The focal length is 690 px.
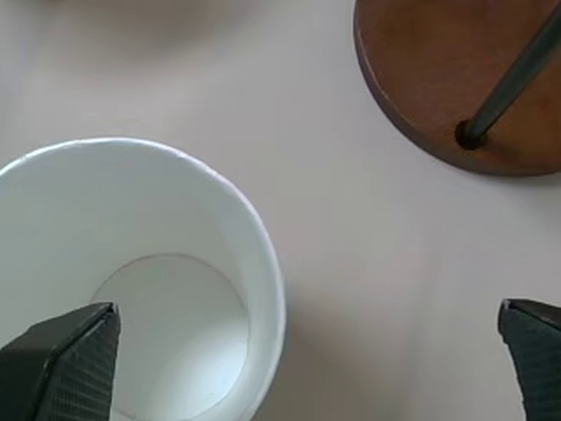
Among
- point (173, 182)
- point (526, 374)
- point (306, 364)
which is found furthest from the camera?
point (306, 364)

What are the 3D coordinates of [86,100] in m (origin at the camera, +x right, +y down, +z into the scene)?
(-0.067, -0.038, 0.236)

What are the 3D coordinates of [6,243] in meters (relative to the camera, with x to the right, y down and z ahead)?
(-0.063, 0.008, 0.153)

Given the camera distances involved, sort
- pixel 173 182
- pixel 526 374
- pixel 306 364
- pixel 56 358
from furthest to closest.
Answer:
pixel 306 364, pixel 173 182, pixel 526 374, pixel 56 358

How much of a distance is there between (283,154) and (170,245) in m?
0.050

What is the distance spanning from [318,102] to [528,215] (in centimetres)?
7.9

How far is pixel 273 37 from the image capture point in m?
0.243

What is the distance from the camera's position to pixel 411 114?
22.9 cm

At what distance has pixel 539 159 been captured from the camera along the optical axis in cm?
22.6

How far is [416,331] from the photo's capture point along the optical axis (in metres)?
0.223

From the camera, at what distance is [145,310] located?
0.222 metres

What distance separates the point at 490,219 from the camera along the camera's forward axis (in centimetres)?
23.1

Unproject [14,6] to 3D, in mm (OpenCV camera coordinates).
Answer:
(-94, -72, 242)

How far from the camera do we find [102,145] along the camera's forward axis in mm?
141

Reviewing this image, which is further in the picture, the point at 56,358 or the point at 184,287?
the point at 184,287

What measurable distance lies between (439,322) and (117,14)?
0.499ft

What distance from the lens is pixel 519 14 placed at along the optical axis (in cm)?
23.6

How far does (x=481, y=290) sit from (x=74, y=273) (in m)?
0.128

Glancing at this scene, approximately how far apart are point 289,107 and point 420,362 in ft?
0.312

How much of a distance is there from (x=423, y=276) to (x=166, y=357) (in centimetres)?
8.7

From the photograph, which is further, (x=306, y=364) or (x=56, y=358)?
(x=306, y=364)

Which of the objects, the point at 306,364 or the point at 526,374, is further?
the point at 306,364

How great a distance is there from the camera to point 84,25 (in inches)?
9.53
